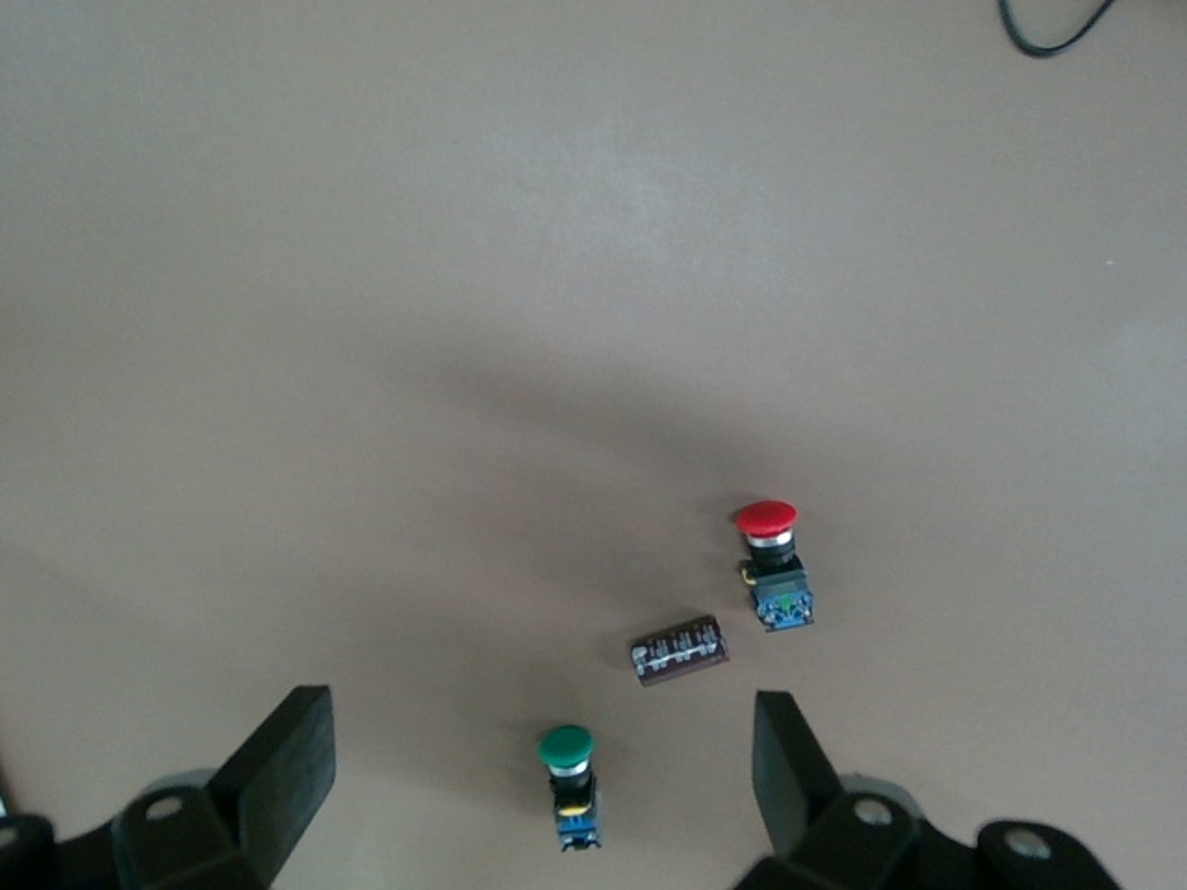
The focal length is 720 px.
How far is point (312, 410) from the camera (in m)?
0.473
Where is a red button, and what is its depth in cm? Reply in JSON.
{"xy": [768, 518], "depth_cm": 45.7}
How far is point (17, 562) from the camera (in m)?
0.505
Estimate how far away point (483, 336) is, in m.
0.459
